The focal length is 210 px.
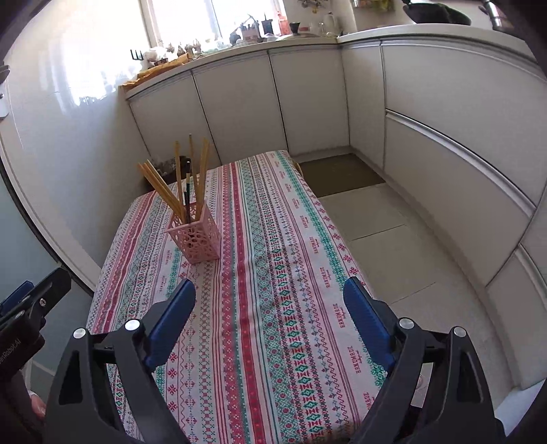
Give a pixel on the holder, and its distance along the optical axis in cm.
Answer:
(196, 238), 37.0 cm

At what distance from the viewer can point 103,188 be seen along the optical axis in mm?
639

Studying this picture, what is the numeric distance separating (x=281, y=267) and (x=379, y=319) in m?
0.292

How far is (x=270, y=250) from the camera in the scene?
0.393 metres

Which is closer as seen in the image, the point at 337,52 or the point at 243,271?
the point at 243,271

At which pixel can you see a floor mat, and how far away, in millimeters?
[338, 172], 1139 millimeters

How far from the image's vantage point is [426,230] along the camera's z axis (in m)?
0.711

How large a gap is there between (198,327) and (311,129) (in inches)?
45.73

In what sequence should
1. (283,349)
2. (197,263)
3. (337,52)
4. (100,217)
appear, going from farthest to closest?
(337,52) > (100,217) > (197,263) > (283,349)

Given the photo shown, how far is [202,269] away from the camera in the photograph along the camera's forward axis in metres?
0.397

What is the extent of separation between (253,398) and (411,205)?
929 millimetres

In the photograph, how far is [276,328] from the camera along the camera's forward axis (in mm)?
280

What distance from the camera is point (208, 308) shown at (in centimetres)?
32.6

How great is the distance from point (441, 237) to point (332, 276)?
2.052ft

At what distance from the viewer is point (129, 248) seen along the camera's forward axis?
49.2 centimetres

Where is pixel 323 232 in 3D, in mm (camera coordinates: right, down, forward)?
(105, 12, 401)

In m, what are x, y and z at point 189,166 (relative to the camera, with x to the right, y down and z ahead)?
(-0.415, -0.308, 1.001)

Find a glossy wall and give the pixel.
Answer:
[68,102]

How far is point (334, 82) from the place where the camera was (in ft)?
3.083

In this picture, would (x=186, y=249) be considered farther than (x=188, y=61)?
No
